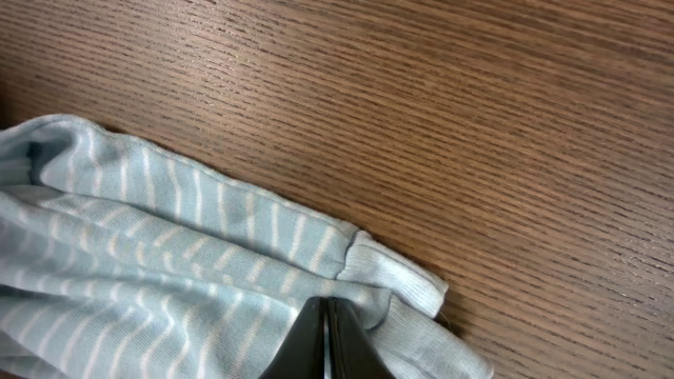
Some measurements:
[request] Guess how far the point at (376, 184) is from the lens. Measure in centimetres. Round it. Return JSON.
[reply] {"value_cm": 11}
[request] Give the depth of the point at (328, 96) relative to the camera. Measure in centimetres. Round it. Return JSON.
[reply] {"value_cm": 11}
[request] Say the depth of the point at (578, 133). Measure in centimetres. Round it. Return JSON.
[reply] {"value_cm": 9}
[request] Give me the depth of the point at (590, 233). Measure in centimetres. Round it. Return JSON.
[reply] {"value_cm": 10}
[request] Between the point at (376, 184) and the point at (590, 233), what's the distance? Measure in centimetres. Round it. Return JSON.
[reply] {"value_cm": 6}
